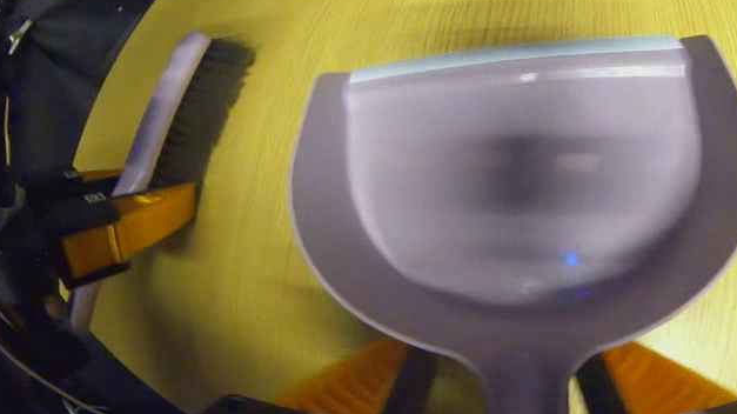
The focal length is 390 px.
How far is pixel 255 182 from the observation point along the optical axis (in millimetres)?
229

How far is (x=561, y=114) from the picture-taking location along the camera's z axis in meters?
0.142

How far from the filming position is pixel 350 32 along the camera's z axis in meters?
0.220

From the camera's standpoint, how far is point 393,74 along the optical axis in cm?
17.3

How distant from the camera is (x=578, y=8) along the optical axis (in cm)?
15.6

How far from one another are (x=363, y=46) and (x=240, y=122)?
102 mm

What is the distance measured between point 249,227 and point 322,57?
12.7 centimetres

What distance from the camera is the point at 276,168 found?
223mm

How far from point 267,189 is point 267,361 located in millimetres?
115

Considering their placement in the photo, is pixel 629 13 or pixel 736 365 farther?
pixel 629 13

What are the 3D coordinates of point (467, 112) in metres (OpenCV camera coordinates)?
(0.044, -0.049, 0.161)

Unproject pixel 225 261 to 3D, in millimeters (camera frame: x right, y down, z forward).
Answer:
(-96, 40, 232)

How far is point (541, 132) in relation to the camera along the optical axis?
14.7 centimetres

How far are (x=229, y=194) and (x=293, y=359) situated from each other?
11.9 centimetres

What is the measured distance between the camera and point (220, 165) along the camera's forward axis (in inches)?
9.78

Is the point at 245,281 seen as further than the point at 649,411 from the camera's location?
Yes

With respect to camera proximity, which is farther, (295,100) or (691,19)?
(295,100)

